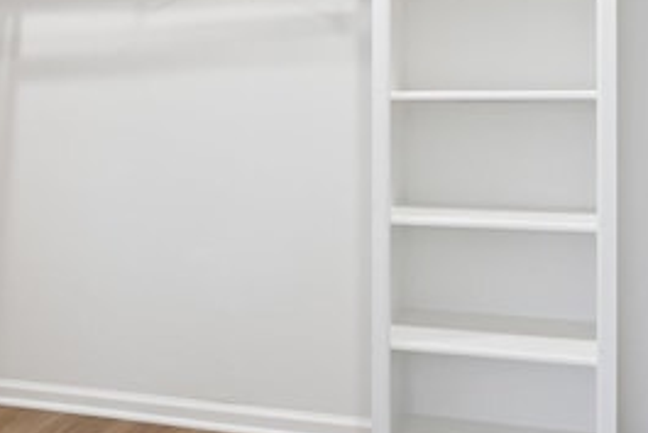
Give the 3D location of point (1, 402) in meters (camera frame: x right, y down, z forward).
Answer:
(-1.18, 0.66, 2.92)

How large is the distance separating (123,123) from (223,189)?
447mm

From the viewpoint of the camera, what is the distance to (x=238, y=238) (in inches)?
99.4

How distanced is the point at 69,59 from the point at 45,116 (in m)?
0.23

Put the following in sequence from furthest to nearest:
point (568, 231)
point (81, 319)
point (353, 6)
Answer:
point (81, 319) > point (353, 6) > point (568, 231)

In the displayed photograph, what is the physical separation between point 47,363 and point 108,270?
17.2 inches

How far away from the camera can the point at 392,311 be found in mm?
2101

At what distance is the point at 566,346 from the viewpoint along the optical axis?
1.96m

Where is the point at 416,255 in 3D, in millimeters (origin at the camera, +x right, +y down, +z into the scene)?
(301, 115, 2300)

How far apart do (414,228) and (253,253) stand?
579mm

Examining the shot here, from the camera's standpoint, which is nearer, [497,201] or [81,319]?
[497,201]

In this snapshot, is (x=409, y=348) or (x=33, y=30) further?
(x=33, y=30)

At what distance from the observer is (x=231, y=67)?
244 centimetres

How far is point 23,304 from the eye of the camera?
284 cm

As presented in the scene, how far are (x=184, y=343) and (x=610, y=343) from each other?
4.75 feet

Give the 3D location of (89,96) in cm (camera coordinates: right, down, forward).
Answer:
(-83, -44, 264)

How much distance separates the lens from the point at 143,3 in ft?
8.29

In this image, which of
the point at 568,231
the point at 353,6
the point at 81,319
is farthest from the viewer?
the point at 81,319

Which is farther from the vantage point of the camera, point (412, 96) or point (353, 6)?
point (353, 6)

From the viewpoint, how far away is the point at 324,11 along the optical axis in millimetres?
2315

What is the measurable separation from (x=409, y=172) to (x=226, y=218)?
0.68m

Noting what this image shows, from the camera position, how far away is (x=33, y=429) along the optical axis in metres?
2.69

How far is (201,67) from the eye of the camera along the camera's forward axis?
2.48 meters
